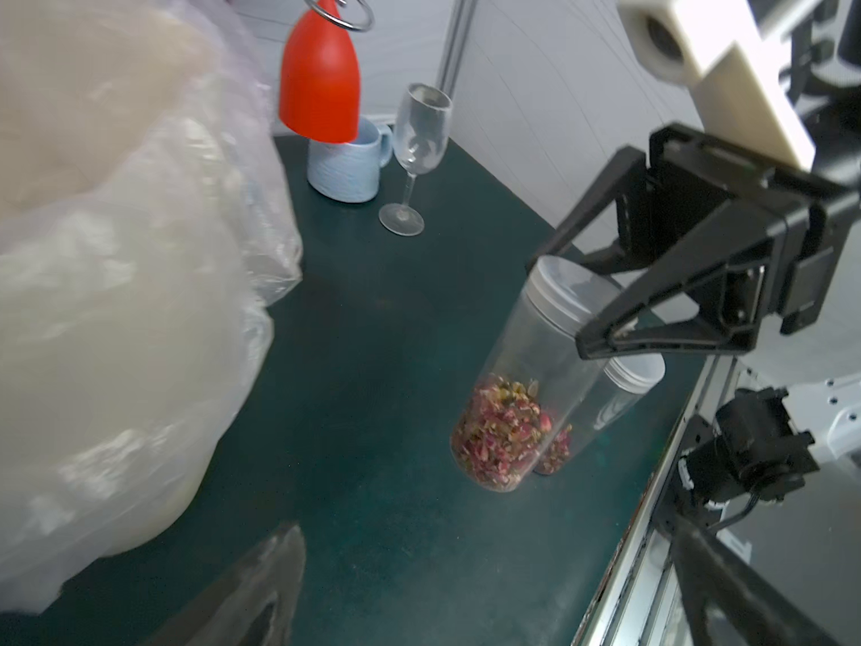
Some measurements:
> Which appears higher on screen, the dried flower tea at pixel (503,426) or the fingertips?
the dried flower tea at pixel (503,426)
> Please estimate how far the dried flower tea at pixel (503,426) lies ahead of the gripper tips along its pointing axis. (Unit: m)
0.099
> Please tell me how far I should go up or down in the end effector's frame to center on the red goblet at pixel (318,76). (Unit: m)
0.126 up
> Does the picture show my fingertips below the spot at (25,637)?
no
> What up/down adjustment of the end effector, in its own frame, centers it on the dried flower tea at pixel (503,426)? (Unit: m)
0.048 down
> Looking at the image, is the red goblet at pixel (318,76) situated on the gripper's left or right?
left
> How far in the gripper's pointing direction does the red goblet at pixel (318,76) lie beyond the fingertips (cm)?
37.1
